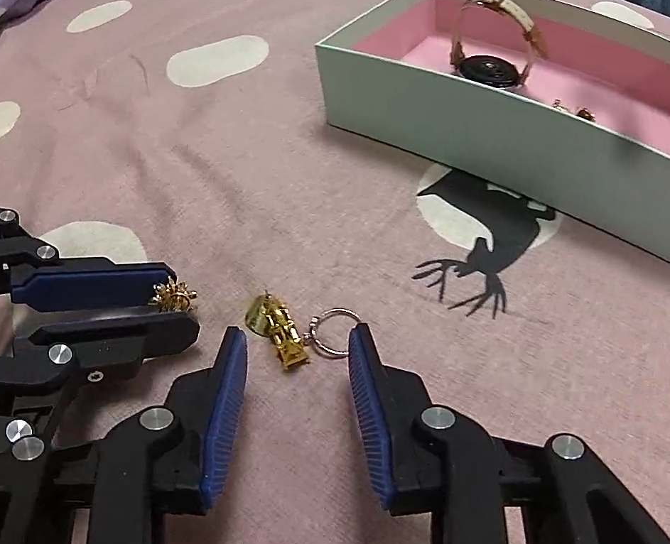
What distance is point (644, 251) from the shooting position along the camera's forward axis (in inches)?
6.29

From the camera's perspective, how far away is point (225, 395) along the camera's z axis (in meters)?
0.096

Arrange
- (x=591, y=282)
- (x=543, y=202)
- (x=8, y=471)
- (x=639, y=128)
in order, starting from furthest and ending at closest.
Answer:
(x=639, y=128) > (x=543, y=202) > (x=591, y=282) > (x=8, y=471)

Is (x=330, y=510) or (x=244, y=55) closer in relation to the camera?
(x=330, y=510)

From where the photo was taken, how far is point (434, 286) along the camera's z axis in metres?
0.162

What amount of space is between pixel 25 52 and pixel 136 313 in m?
0.348

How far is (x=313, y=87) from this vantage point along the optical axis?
240mm

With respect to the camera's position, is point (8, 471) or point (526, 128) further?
point (526, 128)

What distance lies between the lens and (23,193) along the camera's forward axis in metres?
0.190

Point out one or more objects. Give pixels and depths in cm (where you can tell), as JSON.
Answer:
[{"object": "watch", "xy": [496, 45], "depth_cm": 27.1}, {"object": "key ring", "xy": [283, 332]}, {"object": "box", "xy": [479, 130], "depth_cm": 17.5}]

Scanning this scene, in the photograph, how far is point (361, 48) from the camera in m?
0.222

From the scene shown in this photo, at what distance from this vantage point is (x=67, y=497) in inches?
2.53

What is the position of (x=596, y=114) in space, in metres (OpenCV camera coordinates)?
(0.162, -0.090, 0.218)

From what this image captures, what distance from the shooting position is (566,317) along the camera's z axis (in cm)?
14.7

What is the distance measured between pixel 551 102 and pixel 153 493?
0.270 m

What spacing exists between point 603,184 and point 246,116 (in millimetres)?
183

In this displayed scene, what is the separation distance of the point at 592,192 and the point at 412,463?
14.4 cm

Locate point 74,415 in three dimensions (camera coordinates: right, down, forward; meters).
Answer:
(-0.090, 0.053, 0.128)
